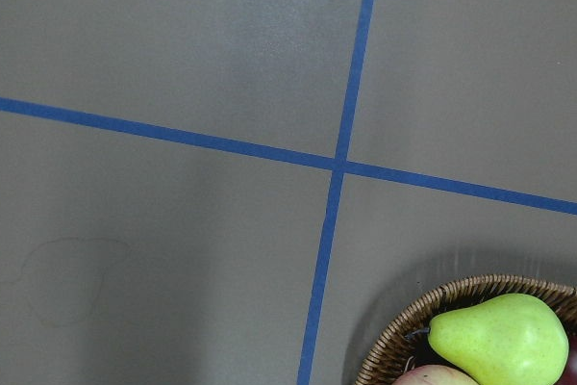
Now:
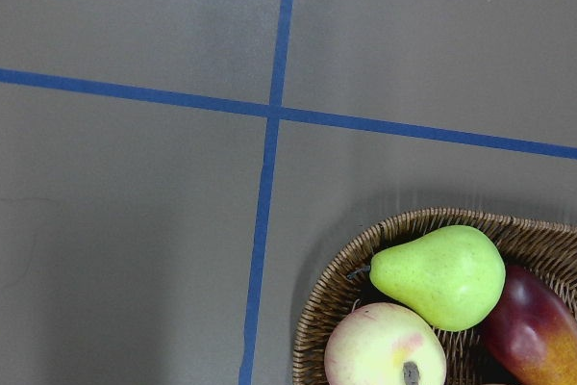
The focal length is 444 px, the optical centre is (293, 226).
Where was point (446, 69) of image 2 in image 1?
[513, 130]
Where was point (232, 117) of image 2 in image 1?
[298, 169]
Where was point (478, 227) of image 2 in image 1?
[539, 295]
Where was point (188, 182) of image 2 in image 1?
[252, 231]
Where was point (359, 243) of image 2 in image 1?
[420, 306]
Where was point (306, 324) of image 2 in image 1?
[363, 384]
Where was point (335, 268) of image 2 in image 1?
[395, 329]
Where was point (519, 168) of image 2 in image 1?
out of view
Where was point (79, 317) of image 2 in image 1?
[139, 357]
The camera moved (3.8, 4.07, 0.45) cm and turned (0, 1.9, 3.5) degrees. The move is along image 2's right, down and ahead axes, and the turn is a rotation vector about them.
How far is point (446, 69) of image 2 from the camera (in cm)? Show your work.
Same point in image 1: (513, 130)
Lens distortion: small
Without the rotation = (513, 130) rotated by (0, -1.9, -3.5) degrees = (489, 119)
Shift in y = 119 − 69 = 50 px
Pixels from centre = 119 − 226 = -107 px
Depth = (focal length × move down − pixels from centre × move ahead) / shift = (444 × 4.07 − (-107) × 0.45) / 50 = (1807.08 − (-48.15)) / 50 = 1855.23 / 50 = 37.1 cm
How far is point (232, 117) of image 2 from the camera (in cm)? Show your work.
Same point in image 1: (298, 169)
Lens distortion: small
Without the rotation = (298, 169) rotated by (0, -1.9, -3.5) degrees = (280, 169)
Shift in y = 169 − 117 = 52 px
Pixels from centre = 169 − 226 = -57 px
Depth = (focal length × move down − pixels from centre × move ahead) / shift = (444 × 4.07 − (-57) × 0.45) / 52 = (1807.08 − (-25.65)) / 52 = 1832.73 / 52 = 35.2 cm
